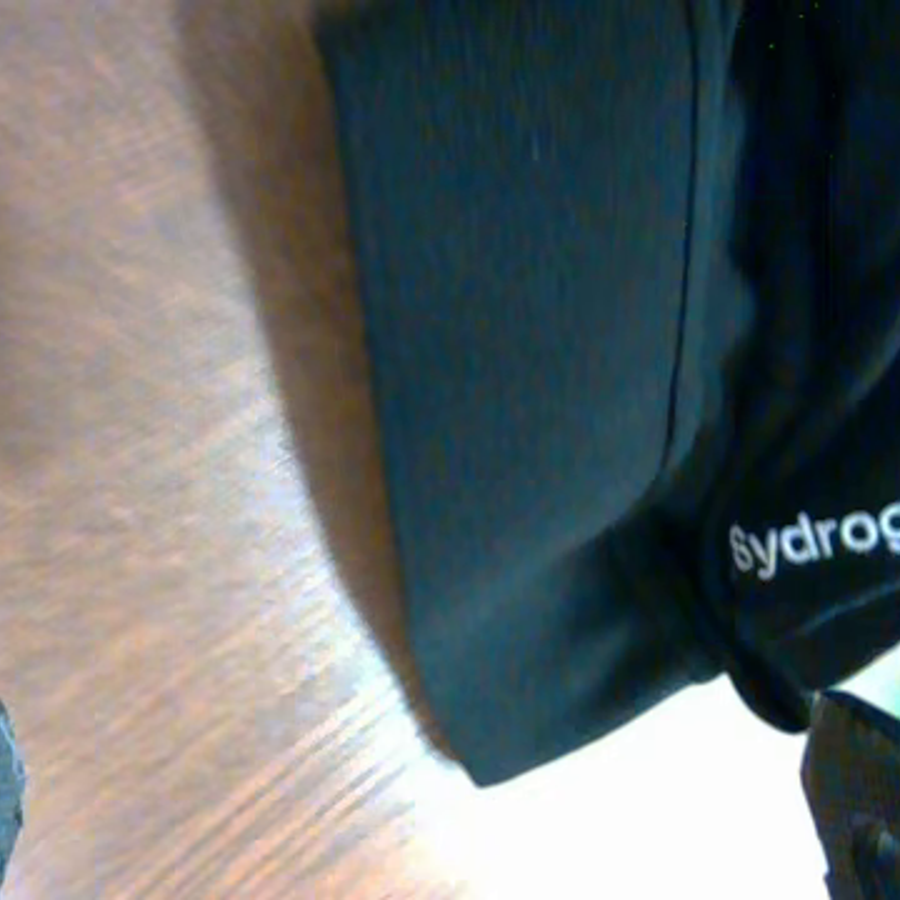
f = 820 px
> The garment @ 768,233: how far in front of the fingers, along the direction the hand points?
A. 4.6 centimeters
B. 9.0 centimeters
B. 9.0 centimeters
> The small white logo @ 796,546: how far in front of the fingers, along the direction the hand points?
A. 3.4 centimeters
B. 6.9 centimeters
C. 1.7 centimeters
B. 6.9 centimeters
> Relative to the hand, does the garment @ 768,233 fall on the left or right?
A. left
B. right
B. right
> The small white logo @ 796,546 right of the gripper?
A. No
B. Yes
B. Yes
